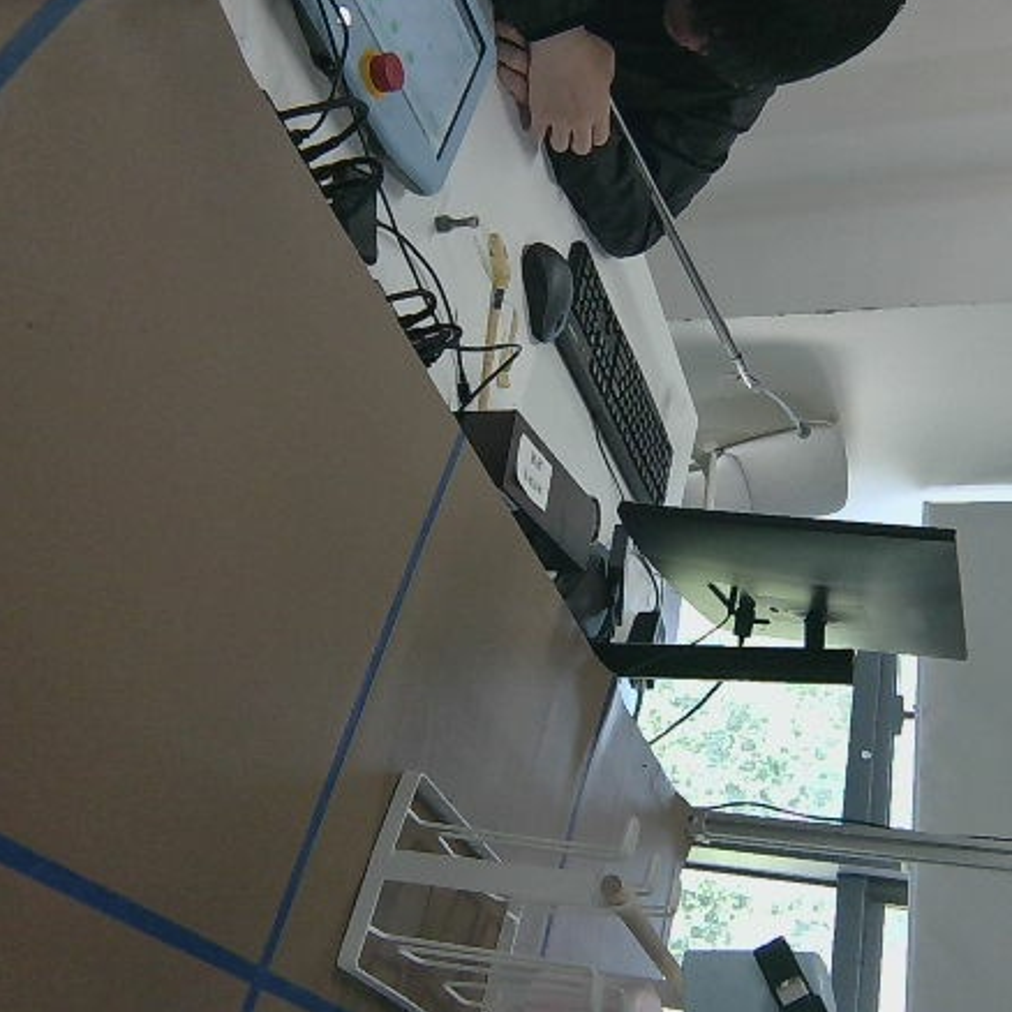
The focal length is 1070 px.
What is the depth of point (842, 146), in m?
2.410
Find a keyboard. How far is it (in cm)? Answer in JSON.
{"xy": [594, 347], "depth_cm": 132.2}
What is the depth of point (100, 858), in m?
0.493
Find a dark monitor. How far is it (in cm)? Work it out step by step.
Pixel: (835, 585)
Edge pixels: (659, 571), (960, 595)
Apparent size = sqrt((960 - 659)^2 + (595 - 571)^2) = 302 px
True size ≈ 31.5 cm
Depth = focal length * true size / apparent size = 1070 * 31.5 / 302 = 111.6 cm
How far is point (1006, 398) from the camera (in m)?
2.453
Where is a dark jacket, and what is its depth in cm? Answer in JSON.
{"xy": [687, 116], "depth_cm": 133.1}
